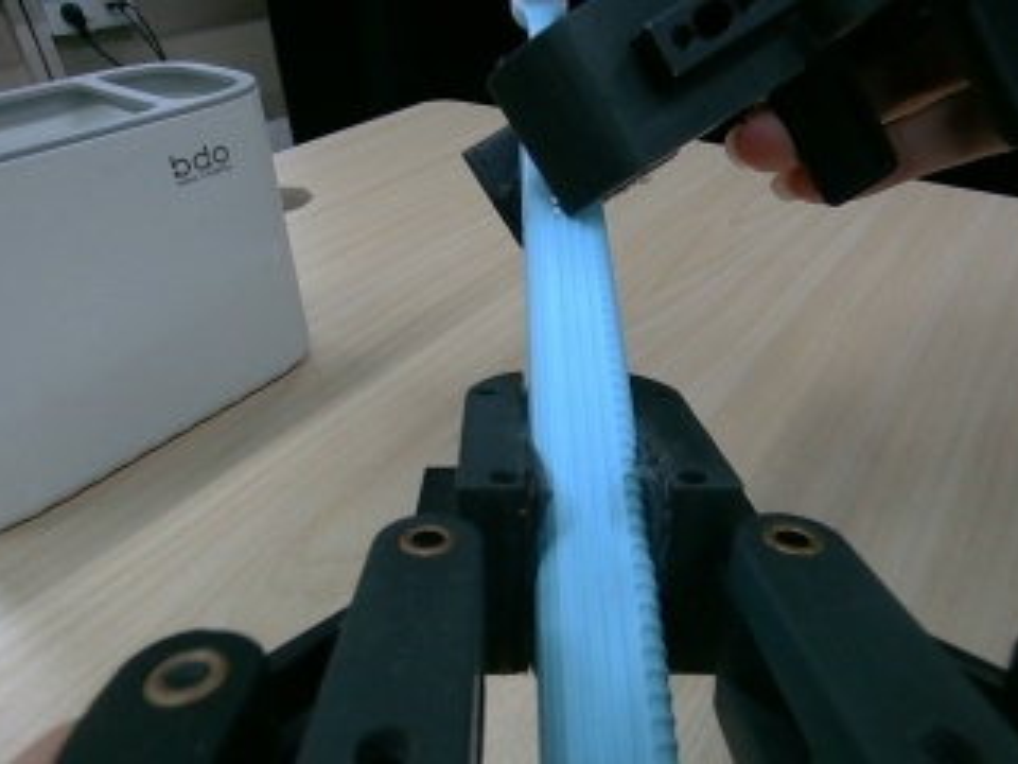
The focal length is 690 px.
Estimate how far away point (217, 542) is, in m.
0.213
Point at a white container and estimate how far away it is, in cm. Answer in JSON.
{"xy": [68, 297], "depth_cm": 20.3}
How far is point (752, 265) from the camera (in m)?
0.342
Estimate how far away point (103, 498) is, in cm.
23.0
